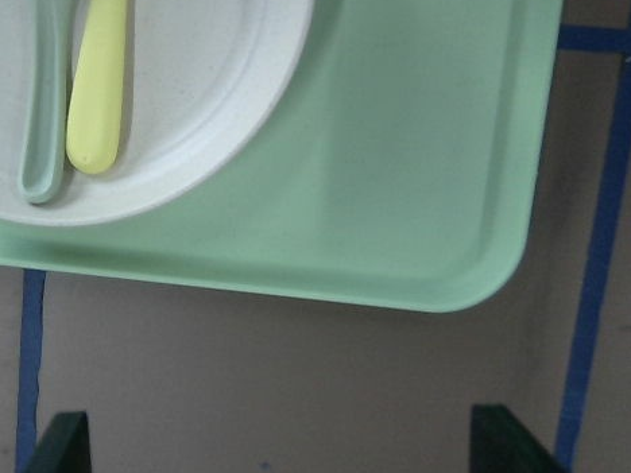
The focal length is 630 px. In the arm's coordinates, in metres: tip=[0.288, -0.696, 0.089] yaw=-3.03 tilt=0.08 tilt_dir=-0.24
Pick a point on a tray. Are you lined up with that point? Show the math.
Tray: pixel (414, 143)
Where the gripper would land: (279, 317)
Gap right in the image ≈ 0.053 m
Gap up in the image ≈ 0.071 m
Image right, in the arm's axes = (cos(yaw), sin(yaw)) = (cos(-3.03), sin(-3.03)) = (-0.994, -0.111)
Image up, in the arm's axes = (-sin(yaw), cos(yaw)) = (0.111, -0.994)
Move = gap right × image right + gap up × image up = 0.053 × (-0.994, -0.111) + 0.071 × (0.111, -0.994) = (-0.045, -0.076) m
Target = tip + move = (0.288, -0.696) + (-0.045, -0.076) = (0.243, -0.772) m
Distance to move = √((-0.045)² + (-0.076)²) = 0.088 m
Lined up (within 0.02 m)? 0.088 ≥ 0.02, so no
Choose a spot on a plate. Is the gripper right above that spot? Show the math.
Plate: pixel (213, 22)
Where the gripper would land: (279, 317)
Gap right in the image ≈ -0.023 m
Gap up in the image ≈ 0.118 m
Image right, in the arm's axes = (cos(yaw), sin(yaw)) = (cos(-3.03), sin(-3.03)) = (-0.994, -0.111)
Image up, in the arm's axes = (-sin(yaw), cos(yaw)) = (0.111, -0.994)
Move = gap right × image right + gap up × image up = -0.023 × (-0.994, -0.111) + 0.118 × (0.111, -0.994) = (0.036, -0.115) m
Target = tip + move = (0.288, -0.696) + (0.036, -0.115) = (0.324, -0.811) m
Distance to move = √(0.036² + (-0.115)²) = 0.121 m
Lined up (within 0.02 m)? 0.121 ≥ 0.02, so no
